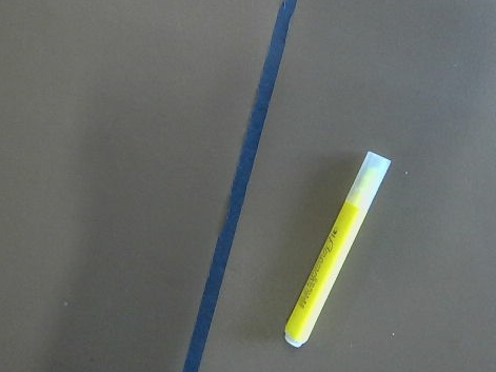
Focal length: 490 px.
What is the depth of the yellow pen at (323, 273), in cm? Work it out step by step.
Real size ~ 13.3 cm
Opposite edges: (291, 343), (379, 156)
Size in pixels = sqrt((379 - 291)**2 + (343 - 156)**2) = 207 px
Depth = focal length * real size / size in pixels = 490 * 13.3 / 207 = 31.5 cm
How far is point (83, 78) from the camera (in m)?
0.33
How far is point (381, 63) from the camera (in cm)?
32.0
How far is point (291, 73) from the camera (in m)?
0.32
